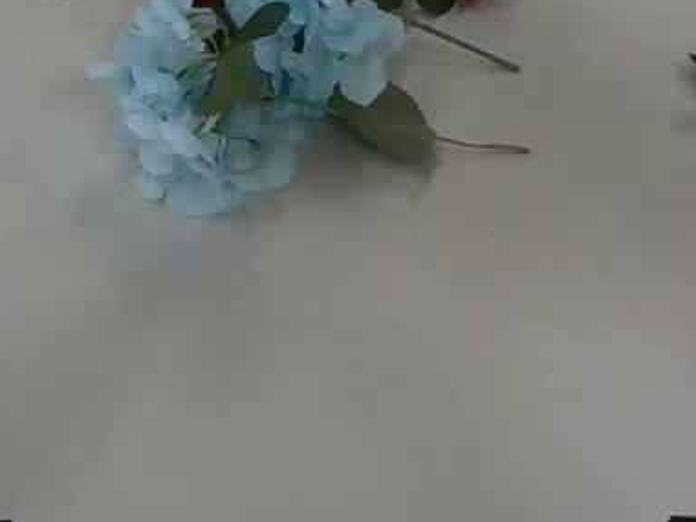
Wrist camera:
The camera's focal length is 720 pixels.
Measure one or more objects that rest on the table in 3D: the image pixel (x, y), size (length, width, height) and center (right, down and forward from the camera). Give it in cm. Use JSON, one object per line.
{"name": "green leaf sprig", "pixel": [394, 125], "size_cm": [14.0, 5.3, 2.2], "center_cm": [5.5, -8.8, 52.2]}

